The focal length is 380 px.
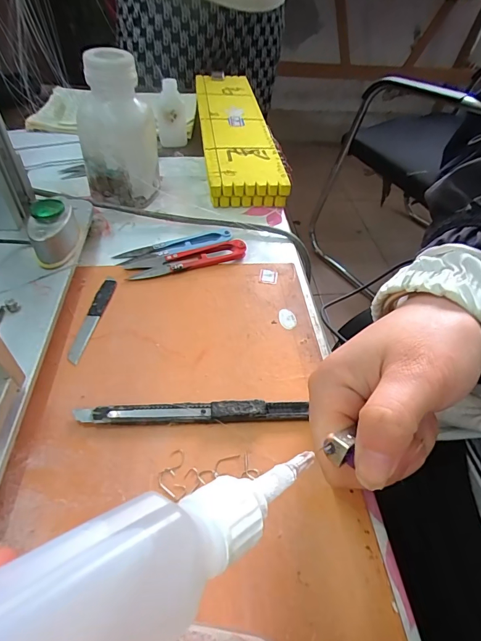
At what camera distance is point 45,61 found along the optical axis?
1.435ft

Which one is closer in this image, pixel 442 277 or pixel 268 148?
pixel 442 277

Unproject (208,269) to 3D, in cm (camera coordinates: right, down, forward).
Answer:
(-2.7, -4.2, 31.2)

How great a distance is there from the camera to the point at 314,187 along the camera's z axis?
1463 mm

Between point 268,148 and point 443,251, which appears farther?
point 268,148

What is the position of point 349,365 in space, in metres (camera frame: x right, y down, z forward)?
(0.052, 0.021, 0.182)

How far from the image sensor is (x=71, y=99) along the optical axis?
51.8cm

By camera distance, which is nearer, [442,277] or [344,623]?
[344,623]

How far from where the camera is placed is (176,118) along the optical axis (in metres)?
0.439

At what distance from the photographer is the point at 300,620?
163mm

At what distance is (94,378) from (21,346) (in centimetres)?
4.6

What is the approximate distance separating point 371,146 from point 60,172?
101.4cm

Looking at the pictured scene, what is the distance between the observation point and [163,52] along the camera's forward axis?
639 mm

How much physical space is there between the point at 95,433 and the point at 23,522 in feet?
0.169

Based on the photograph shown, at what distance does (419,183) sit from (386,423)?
3.550 feet

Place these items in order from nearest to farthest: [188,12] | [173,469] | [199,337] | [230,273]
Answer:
[173,469], [199,337], [230,273], [188,12]

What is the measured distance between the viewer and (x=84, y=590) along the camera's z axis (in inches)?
2.83

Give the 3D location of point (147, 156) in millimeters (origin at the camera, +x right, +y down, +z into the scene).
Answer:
(-84, -149, 344)

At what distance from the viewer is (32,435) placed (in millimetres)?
211

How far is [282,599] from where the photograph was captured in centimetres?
16.9

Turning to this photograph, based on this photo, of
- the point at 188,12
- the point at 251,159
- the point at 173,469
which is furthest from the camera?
the point at 188,12

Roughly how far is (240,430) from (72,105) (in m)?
0.515

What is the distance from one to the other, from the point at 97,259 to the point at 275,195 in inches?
7.15
